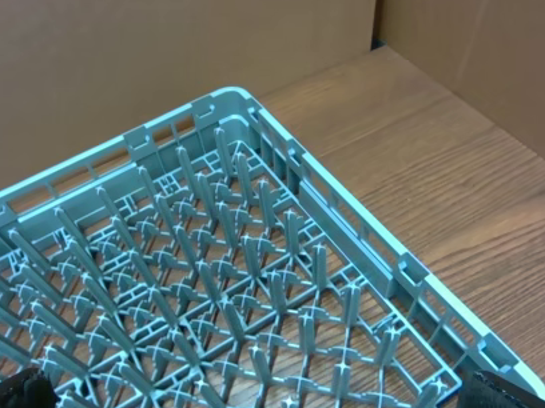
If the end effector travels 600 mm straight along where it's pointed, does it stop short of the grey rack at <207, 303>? No.
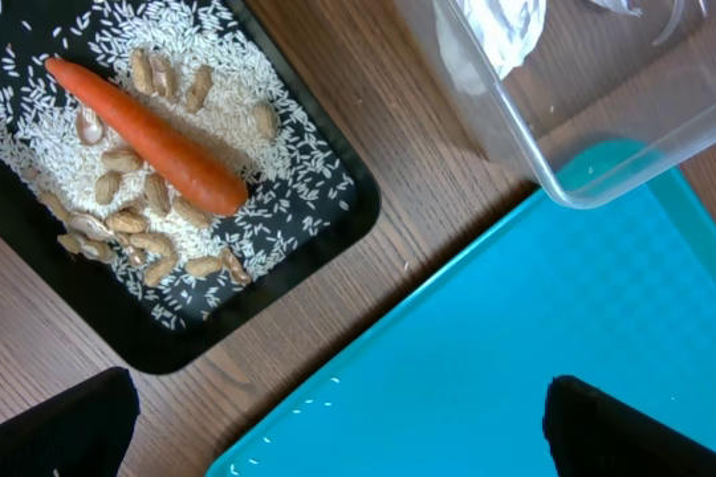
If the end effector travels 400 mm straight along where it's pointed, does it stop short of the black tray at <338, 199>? No.
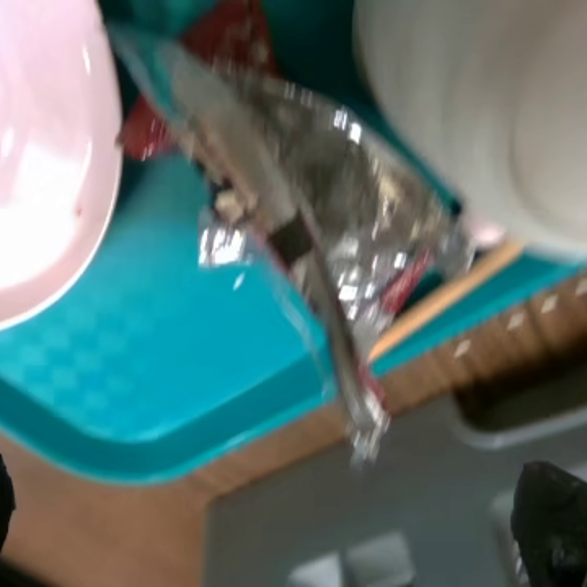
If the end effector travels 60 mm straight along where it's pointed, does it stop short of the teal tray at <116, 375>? Yes.
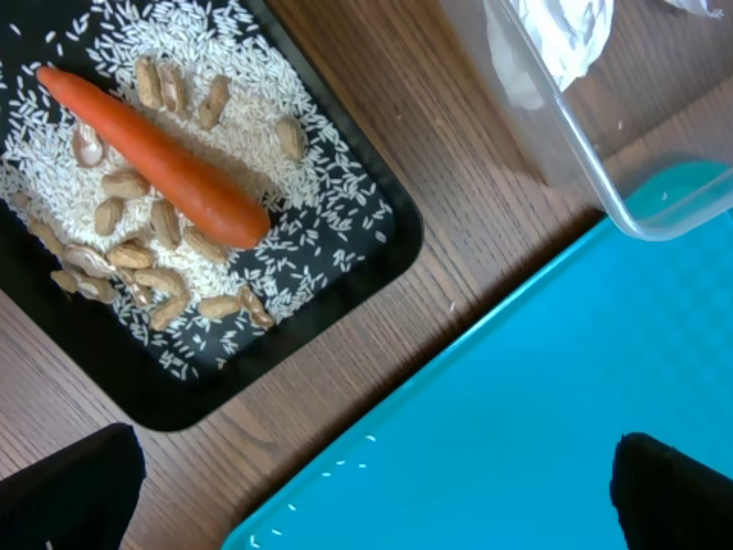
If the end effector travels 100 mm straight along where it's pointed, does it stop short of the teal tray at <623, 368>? Yes.
